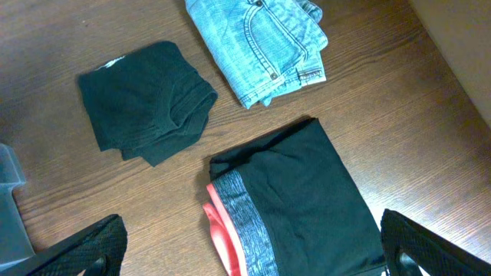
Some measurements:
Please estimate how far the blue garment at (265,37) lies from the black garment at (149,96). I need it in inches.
about 7.1 in

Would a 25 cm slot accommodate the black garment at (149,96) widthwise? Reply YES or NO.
YES

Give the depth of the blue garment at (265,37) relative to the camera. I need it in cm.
about 35.3 cm

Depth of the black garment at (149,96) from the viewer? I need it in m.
about 0.336 m

